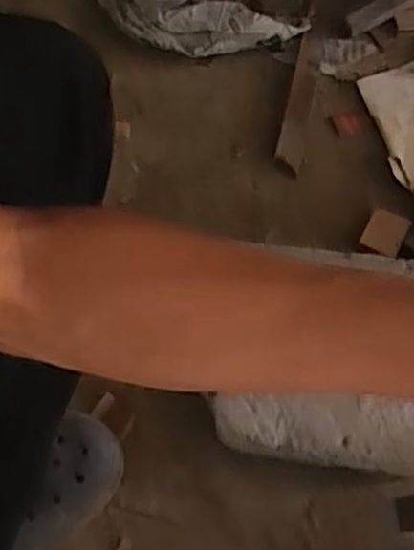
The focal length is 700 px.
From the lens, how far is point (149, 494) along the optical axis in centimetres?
69.3

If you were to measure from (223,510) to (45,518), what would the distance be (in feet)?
0.547

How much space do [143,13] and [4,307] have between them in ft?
2.072

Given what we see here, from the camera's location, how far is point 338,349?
1.022 ft

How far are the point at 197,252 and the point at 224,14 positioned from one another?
63.5 centimetres

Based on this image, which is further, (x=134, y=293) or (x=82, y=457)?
(x=82, y=457)

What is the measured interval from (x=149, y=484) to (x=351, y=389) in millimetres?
418

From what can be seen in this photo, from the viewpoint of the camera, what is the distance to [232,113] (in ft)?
2.727

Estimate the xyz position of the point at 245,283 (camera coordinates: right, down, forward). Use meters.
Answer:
(0.017, 0.003, 0.314)

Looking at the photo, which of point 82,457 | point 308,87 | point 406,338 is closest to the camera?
point 406,338

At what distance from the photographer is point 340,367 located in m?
0.315

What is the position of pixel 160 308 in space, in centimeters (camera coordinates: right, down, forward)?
(-2.1, 1.5, 32.2)

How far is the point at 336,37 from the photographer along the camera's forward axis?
873mm

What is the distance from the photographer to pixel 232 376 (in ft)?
1.083

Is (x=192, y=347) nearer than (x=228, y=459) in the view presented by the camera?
Yes

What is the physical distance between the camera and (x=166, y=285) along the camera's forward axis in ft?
1.049

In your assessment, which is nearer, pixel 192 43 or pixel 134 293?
pixel 134 293

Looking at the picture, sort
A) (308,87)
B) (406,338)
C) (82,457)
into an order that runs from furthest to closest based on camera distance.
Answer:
1. (308,87)
2. (82,457)
3. (406,338)

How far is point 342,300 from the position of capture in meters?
0.310

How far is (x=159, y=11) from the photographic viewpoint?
84.5 centimetres

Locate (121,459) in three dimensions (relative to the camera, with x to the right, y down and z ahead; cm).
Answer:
(-7.9, 17.2, 68.3)

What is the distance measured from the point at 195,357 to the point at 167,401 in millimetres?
416

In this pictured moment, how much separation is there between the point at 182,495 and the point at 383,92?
523 millimetres
